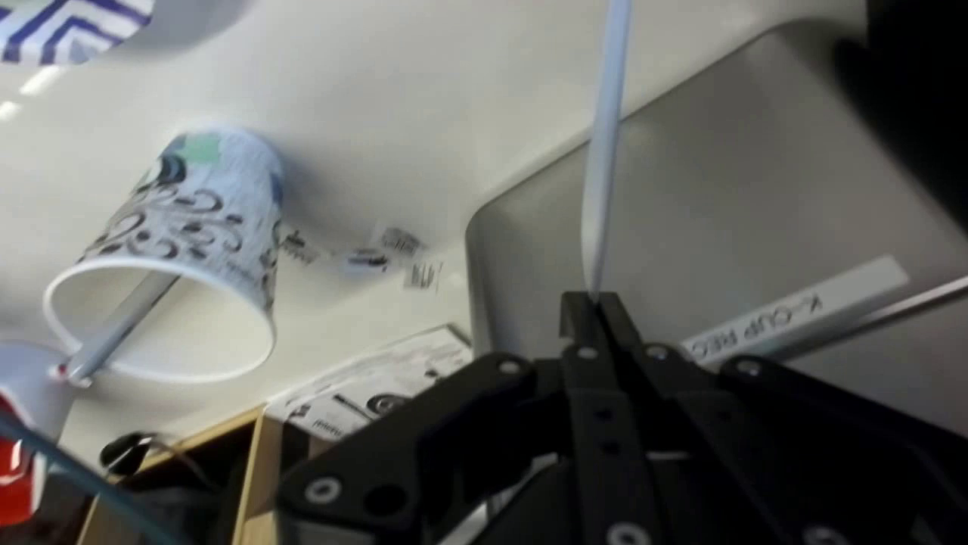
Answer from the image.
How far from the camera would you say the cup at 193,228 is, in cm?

23.0 cm or so.

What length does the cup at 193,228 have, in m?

I'd guess 0.112 m.

